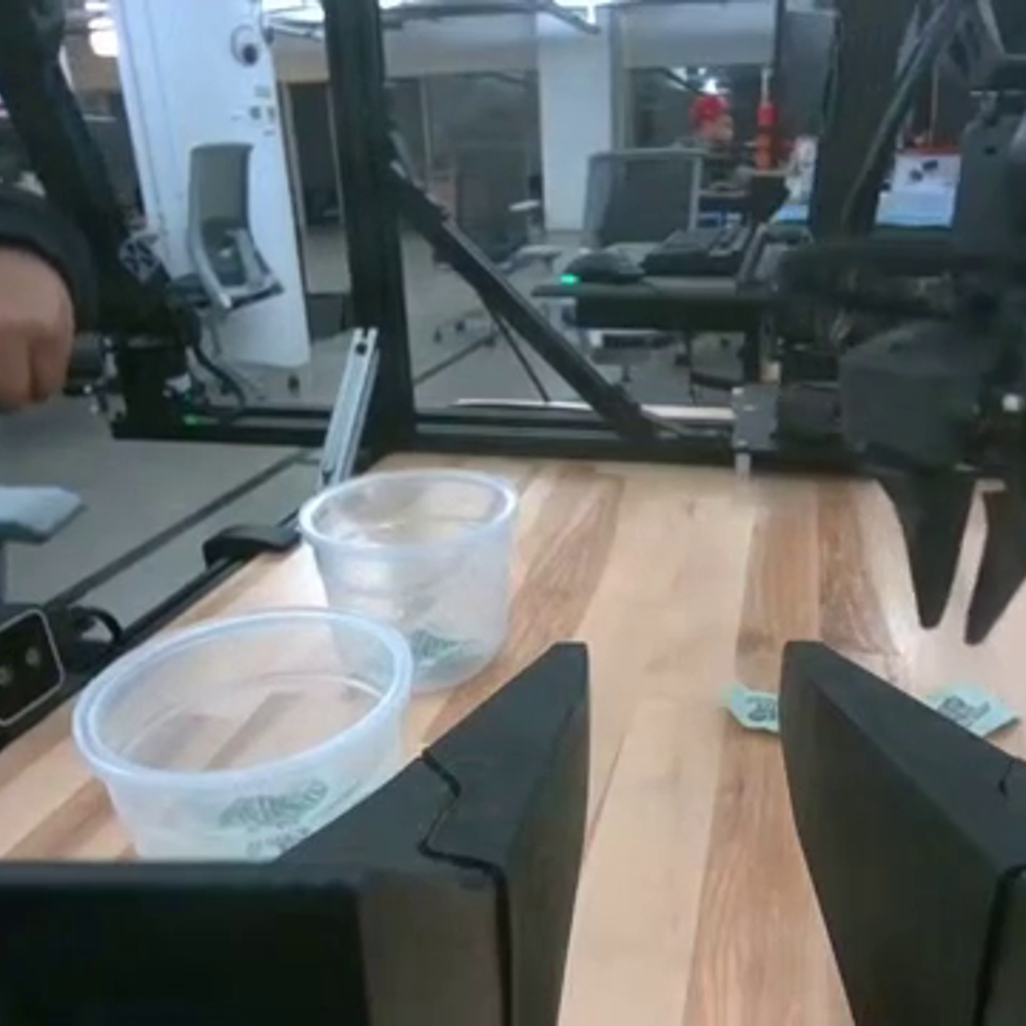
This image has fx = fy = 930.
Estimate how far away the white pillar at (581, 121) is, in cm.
390.1
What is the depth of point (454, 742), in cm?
7.8
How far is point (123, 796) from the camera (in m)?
0.267
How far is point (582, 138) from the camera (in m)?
3.903
